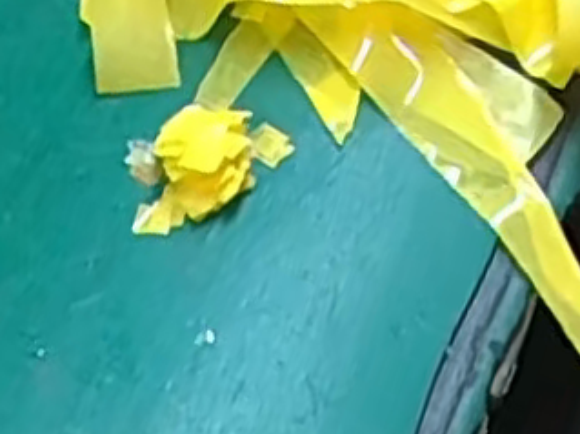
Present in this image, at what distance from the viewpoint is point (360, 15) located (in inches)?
15.13

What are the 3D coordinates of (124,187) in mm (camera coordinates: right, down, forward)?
(-52, -9, 377)

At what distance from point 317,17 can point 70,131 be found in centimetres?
9.0

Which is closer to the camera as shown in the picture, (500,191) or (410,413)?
(410,413)

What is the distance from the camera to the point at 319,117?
0.391 meters

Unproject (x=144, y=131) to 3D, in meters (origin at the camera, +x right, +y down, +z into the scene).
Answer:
(-0.047, -0.028, 0.389)

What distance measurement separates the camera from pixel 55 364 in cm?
34.8

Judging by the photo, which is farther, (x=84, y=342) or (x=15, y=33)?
(x=15, y=33)

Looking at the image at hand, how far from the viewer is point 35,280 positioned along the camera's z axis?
361 mm

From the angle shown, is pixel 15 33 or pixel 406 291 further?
pixel 15 33

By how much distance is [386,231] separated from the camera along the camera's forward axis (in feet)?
1.208

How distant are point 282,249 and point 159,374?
55 mm

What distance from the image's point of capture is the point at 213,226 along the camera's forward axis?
0.373m

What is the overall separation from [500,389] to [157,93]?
14.4 cm

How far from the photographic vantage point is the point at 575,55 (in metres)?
0.375

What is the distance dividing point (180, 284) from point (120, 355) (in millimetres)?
28

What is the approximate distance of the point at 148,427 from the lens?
1.107 ft

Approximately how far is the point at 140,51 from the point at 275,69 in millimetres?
46

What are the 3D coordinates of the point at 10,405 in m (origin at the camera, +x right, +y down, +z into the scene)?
(-0.080, 0.054, 0.340)

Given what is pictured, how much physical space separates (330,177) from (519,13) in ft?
0.263

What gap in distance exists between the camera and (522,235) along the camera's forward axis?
0.365m
